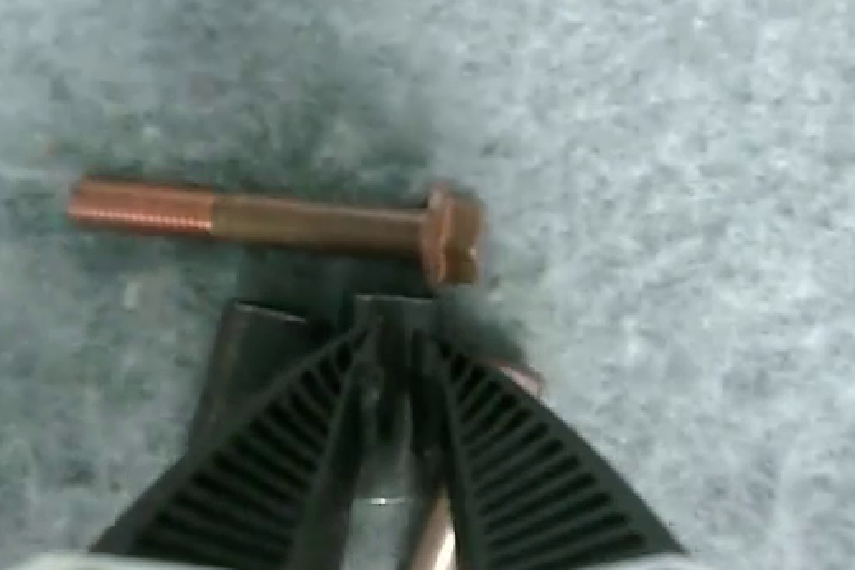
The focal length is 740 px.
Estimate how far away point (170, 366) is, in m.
0.129
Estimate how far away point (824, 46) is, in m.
0.137
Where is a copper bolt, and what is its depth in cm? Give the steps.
Position in the image: (275, 218)
Edge pixels: (90, 227), (481, 236)
Size in pixels = √((481 - 90)² + (236 - 227)²) = 391 px
Actual size ≈ 6.5 cm
Depth = focal length · actual size / size in pixels = 740 · 6.5 / 391 = 12.3 cm
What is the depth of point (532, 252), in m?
0.132
